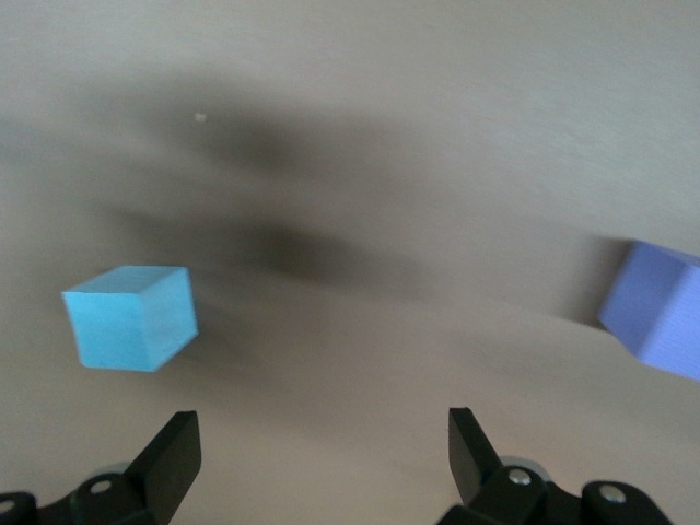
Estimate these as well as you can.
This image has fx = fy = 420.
- the blue block located at (132, 314) left/right from fingers: Left: 129 mm
- vertical error from the tool axis to the blue block located at (132, 314), wrist view: Up: 15 mm
- fingers to the blue block located at (132, 314) forward along the gripper's axis: 110 mm
